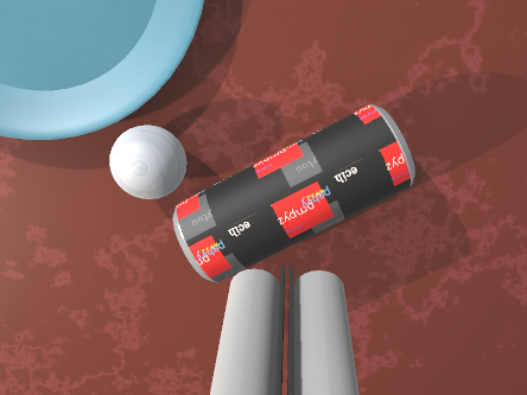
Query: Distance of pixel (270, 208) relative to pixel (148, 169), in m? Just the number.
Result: 0.068
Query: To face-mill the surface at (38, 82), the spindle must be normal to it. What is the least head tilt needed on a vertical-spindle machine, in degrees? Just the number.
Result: 0
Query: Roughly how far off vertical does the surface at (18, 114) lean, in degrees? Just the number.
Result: 67
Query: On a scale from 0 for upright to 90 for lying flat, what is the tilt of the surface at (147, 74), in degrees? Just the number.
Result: 66
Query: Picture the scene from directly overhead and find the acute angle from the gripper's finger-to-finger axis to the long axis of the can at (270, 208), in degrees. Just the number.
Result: 28
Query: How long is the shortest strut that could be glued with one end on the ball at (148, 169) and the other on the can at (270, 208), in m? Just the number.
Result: 0.008
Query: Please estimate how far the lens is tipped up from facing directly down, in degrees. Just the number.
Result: 13
